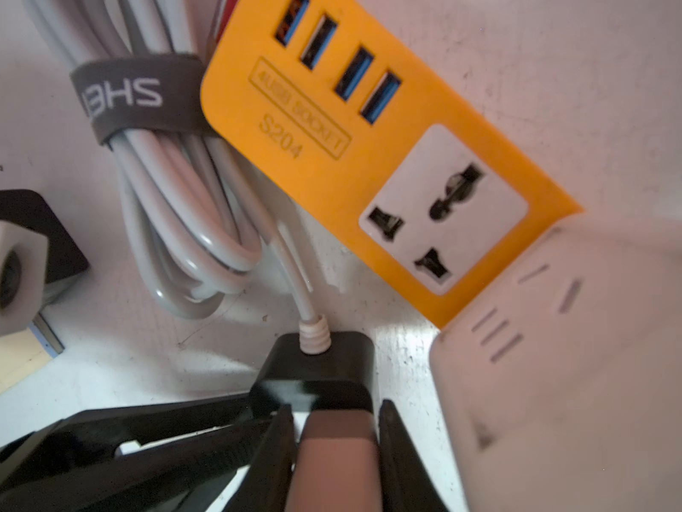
Which is nearer to us in this shot, the point at [352, 32] or the point at [443, 443]?
The closer one is the point at [352, 32].
Less than 300 mm from the camera: is that where the point at [64, 224] is?
yes
If you measured straight from the point at [64, 224] to the point at [599, 113] with a ruler, what would you get, in mm?
About 239 mm apart.
Tell me how far into the scene the point at [146, 217] sits, measured from the camera. Give it in mm.
I'd say 90 mm.
Taking 100 mm as the threshold, is the point at [410, 164] beyond it from the camera?
no
How far into the scene is the point at [583, 80], counting from the camera, in mm?
Around 93 mm.
What depth does the camera see the point at [599, 113] at, in mm?
Roughly 94 mm.
Say how far the point at [410, 164] is from the point at [146, 217]. Give it in mm.
I'd say 83 mm.
